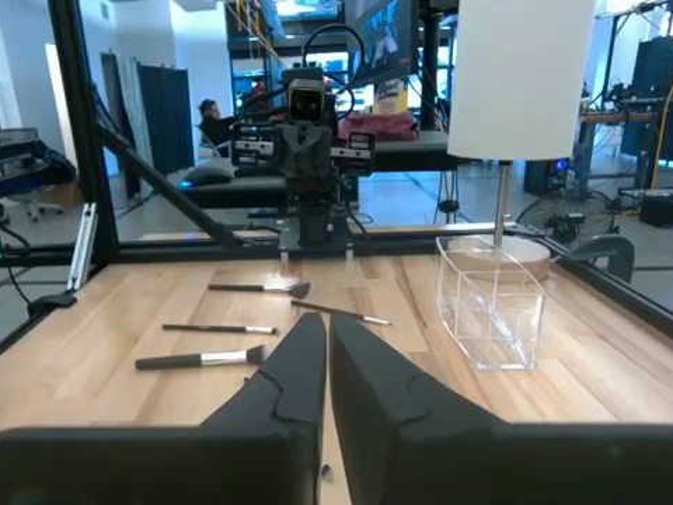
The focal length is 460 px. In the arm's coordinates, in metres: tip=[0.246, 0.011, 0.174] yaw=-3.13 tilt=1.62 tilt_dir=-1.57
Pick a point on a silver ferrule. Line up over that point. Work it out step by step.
Silver ferrule: at (212, 358)
Spot straight below the gripper: below the image
Offset right in the image: about -0.091 m
Offset up in the image: about 0.315 m
Image right, in the arm's axes = (cos(yaw), sin(yaw)) = (cos(-3.13), sin(-3.13)) = (-1.000, -0.012)
Image up, in the arm's axes = (-sin(yaw), cos(yaw)) = (0.012, -1.000)
Move = offset right * image right + offset up * image up = -0.091 * (-1.000, -0.012) + 0.315 * (0.012, -1.000) = (0.095, -0.314) m
New position = tip + move = (0.246, 0.011) + (0.095, -0.314) = (0.341, -0.303) m
Distance to move = sqrt(0.095^2 + (-0.314)^2) = 0.328 m
Lined up before the move (within 0.02 m)? 0.328 >= 0.02, so no
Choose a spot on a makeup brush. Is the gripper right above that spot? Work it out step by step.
Makeup brush: at (143, 365)
Spot straight below the gripper: below the image
Offset right in the image: about -0.162 m
Offset up in the image: about 0.312 m
Image right, in the arm's axes = (cos(yaw), sin(yaw)) = (cos(-3.13), sin(-3.13)) = (-1.000, -0.012)
Image up, in the arm's axes = (-sin(yaw), cos(yaw)) = (0.012, -1.000)
Move = offset right * image right + offset up * image up = -0.162 * (-1.000, -0.012) + 0.312 * (0.012, -1.000) = (0.166, -0.310) m
New position = tip + move = (0.246, 0.011) + (0.166, -0.310) = (0.412, -0.299) m
Distance to move = sqrt(0.166^2 + (-0.310)^2) = 0.352 m
Lined up (within 0.02 m)? 0.352 >= 0.02, so no
